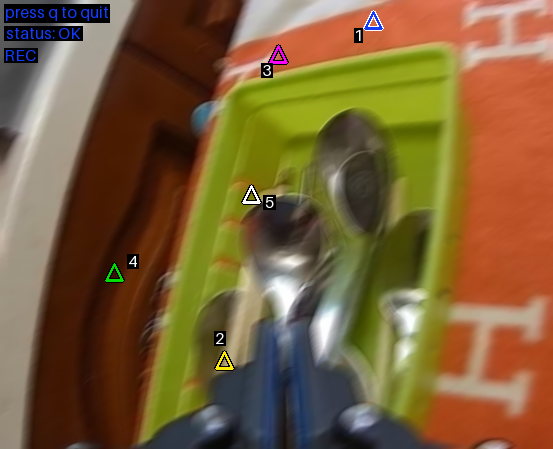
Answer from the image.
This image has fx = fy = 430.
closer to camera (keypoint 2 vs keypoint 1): keypoint 2
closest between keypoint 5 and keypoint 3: keypoint 5
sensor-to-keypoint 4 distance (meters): 0.33
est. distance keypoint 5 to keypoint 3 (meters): 0.11
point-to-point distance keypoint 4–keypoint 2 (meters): 0.19
